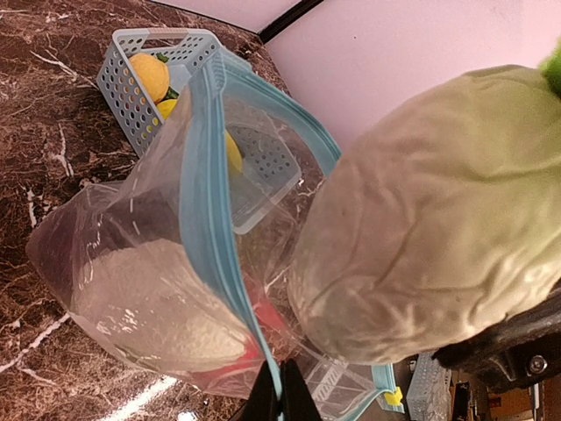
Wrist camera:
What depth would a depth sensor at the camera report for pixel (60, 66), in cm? about 29.4 centimeters
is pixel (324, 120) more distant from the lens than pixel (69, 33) yes
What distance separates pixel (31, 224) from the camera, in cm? about 22.9 centimeters
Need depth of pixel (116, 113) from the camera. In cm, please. about 33.5 centimeters
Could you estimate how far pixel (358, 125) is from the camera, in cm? about 77.3 centimeters
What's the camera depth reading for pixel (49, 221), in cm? about 23.8 centimeters
